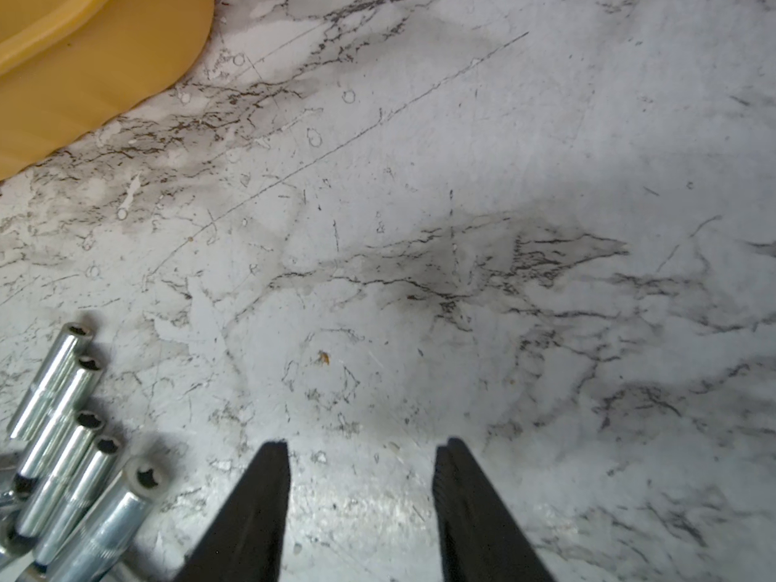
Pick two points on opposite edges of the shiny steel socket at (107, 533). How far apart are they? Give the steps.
True size ≈ 1.9 cm
Edge pixels: (85, 516), (126, 547)
Size in the image = √((126 - 85)² + (547 - 516)²) = 51 px
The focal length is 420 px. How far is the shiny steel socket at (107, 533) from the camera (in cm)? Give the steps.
Depth = focal length · true size / size in the image = 420 · 1.9 / 51 = 15.6 cm
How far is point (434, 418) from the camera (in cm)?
15.6
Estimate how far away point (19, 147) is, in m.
0.17
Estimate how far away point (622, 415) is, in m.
0.15
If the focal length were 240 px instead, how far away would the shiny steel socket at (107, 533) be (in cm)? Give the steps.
Depth = focal length · true size / size in the image = 240 · 1.9 / 51 = 8.9 cm
